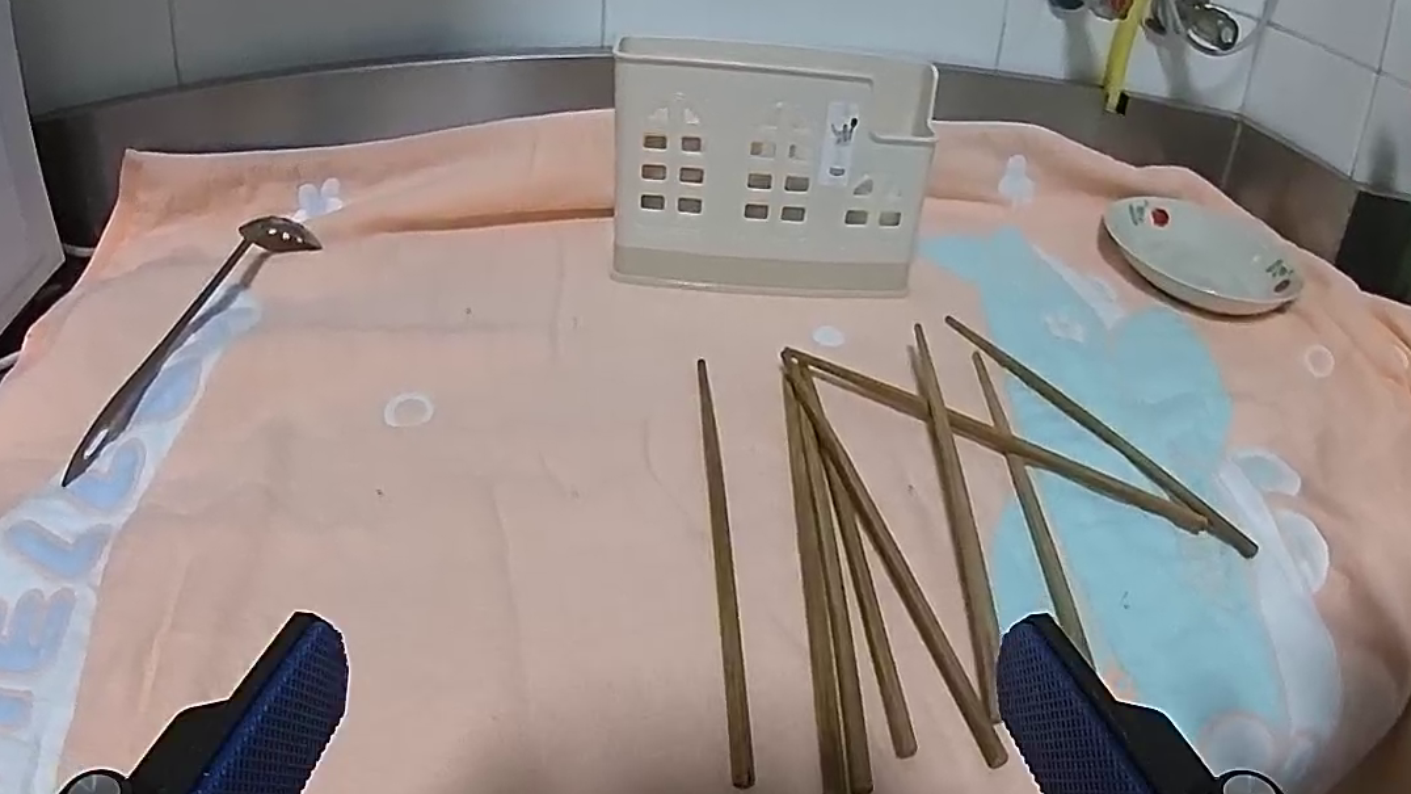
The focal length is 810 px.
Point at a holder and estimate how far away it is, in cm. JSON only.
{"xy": [767, 163], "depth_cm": 45.1}
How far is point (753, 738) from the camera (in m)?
0.251
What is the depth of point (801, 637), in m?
0.287
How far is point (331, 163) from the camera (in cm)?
53.7
